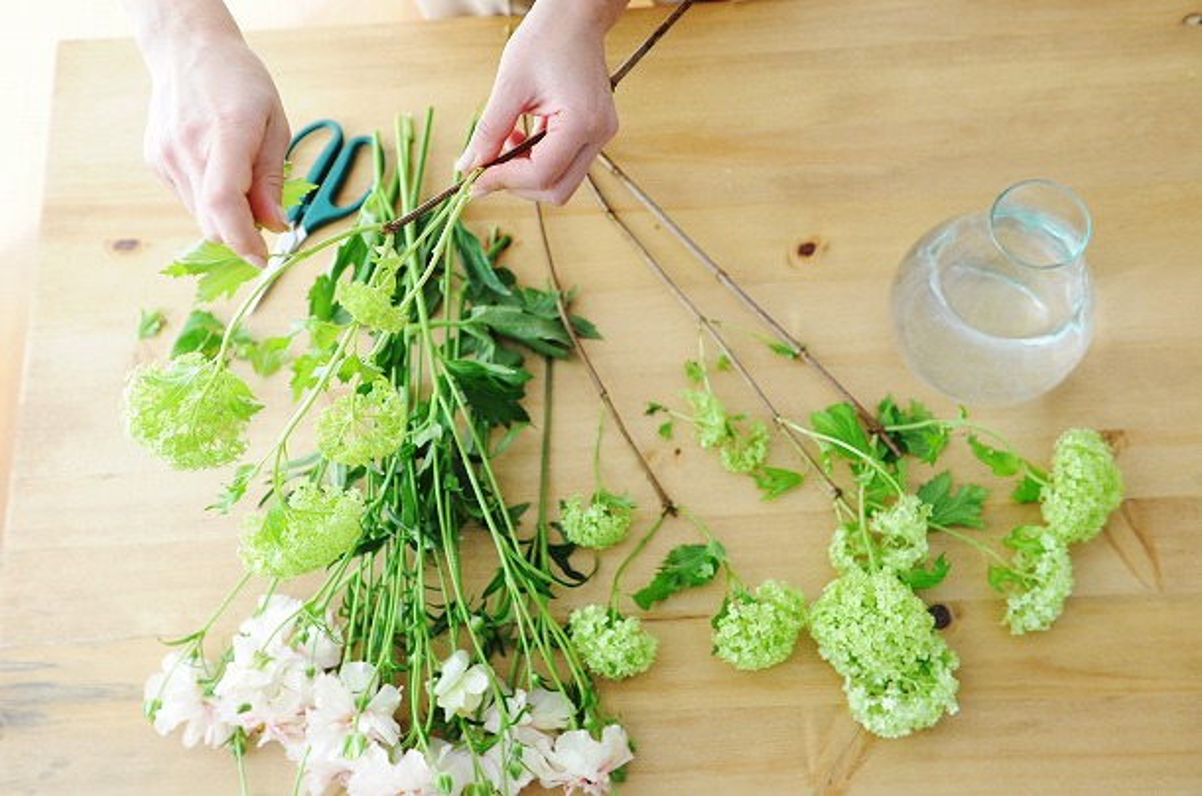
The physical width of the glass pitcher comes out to 0.14 m.
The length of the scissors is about 0.16 m.
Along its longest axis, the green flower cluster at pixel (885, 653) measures 0.12 m.
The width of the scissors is 0.07 m.
